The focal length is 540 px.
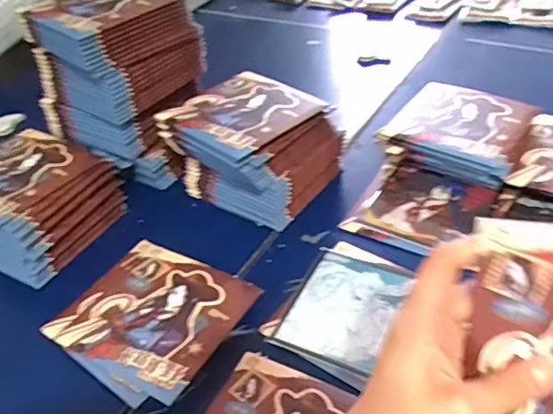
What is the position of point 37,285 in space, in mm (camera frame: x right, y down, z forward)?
(-213, 70, 485)

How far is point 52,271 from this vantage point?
1.624 ft

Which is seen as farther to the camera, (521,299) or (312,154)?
(312,154)

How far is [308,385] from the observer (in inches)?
15.19

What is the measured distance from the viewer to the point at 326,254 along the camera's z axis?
1.574 ft

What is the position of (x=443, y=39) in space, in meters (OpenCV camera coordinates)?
(0.252, -0.252, 0.817)

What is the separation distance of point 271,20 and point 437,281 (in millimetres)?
807

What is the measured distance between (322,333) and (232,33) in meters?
0.671

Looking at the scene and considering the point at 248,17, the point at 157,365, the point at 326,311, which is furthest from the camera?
the point at 248,17

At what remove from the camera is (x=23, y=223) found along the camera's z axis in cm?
46.0

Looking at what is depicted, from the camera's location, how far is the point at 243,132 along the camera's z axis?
47.0 centimetres

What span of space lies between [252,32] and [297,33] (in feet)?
0.270

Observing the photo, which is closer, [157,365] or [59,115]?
[157,365]

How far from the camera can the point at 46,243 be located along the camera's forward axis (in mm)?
477

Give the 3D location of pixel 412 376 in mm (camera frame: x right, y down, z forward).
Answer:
(66, 82, 262)

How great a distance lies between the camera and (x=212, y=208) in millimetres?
552

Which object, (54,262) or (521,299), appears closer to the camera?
(521,299)

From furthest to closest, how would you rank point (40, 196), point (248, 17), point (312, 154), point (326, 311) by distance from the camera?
1. point (248, 17)
2. point (312, 154)
3. point (40, 196)
4. point (326, 311)

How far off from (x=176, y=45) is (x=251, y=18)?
505 mm

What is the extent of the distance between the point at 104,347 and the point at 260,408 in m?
0.129

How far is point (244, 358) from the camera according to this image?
0.407 meters

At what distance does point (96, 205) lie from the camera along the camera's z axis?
0.523m

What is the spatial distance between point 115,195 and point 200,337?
0.201 m
